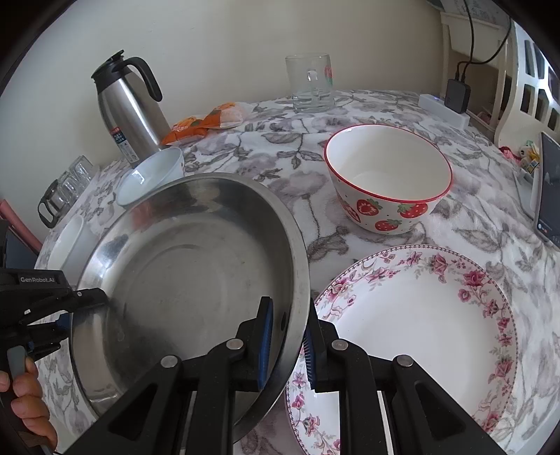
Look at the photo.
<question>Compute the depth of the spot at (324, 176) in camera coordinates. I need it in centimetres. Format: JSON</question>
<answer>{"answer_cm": 23.5}</answer>
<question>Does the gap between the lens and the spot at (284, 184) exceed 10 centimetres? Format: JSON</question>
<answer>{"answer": true}</answer>
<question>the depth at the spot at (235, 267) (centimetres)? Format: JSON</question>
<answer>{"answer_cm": 16.2}</answer>
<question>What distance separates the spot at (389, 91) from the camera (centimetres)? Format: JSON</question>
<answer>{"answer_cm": 38.0}</answer>
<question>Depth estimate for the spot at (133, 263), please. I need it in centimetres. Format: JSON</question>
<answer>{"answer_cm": 18.7}</answer>
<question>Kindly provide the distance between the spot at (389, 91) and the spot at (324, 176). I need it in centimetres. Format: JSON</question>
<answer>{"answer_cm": 39.6}</answer>
